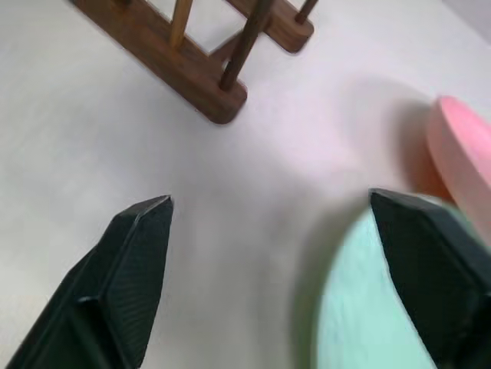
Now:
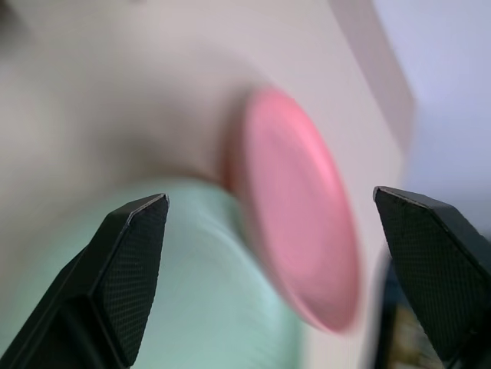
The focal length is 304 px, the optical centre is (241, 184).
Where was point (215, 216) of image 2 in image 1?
hidden
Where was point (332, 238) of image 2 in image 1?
out of view
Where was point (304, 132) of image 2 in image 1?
[477, 122]
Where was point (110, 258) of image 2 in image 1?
on the gripper
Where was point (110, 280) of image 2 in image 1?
on the gripper
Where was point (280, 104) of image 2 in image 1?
[447, 100]
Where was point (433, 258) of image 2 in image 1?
on the gripper
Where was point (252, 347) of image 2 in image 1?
out of view
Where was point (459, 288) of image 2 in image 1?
on the gripper
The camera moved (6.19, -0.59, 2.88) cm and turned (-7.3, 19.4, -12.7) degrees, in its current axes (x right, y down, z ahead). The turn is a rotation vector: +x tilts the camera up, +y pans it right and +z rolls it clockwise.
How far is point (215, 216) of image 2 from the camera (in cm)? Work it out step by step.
In image 1: hidden, so can't triangulate
Estimated depth: about 21.0 cm
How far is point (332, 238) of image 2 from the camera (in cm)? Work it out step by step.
In image 1: out of view, so can't triangulate
Estimated depth: about 29.3 cm
